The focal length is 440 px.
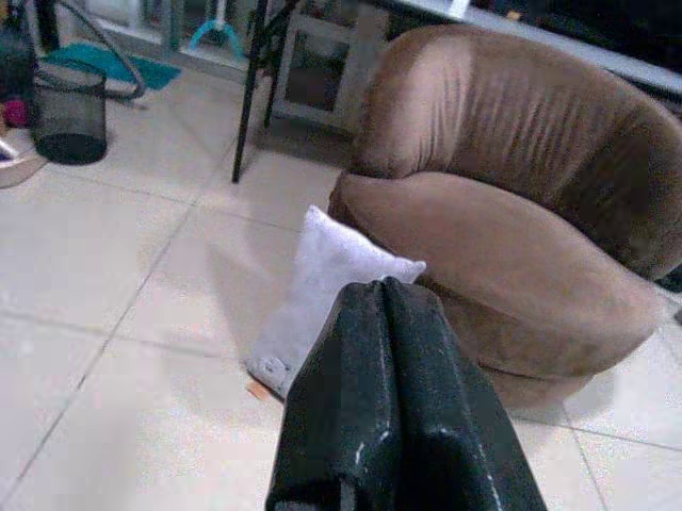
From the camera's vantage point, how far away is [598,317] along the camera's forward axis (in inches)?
32.44

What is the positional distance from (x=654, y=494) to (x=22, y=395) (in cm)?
131.1

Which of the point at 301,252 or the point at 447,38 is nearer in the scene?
the point at 301,252

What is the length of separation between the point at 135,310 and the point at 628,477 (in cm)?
117.6

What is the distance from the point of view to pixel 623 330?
845 millimetres

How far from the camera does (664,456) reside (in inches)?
42.01

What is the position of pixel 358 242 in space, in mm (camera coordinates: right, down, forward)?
(23, -26, 795)

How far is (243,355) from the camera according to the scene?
37.88 inches

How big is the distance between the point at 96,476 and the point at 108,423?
3.66 inches

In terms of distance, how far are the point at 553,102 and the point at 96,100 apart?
4.237ft

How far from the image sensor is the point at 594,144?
1075mm

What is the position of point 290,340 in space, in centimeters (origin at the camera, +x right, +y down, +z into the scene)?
(-10.7, 16.2, 84.6)

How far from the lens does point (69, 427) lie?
760 millimetres

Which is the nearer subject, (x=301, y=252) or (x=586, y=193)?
(x=301, y=252)

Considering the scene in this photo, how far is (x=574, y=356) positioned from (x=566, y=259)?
19.4cm

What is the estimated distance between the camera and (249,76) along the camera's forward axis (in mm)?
1294

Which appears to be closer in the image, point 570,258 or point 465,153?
point 570,258

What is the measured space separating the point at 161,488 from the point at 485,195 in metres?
0.900

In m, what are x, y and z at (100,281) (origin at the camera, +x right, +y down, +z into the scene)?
(-0.574, 0.058, 1.016)

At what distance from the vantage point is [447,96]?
40.67 inches

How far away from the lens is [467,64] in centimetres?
105.4
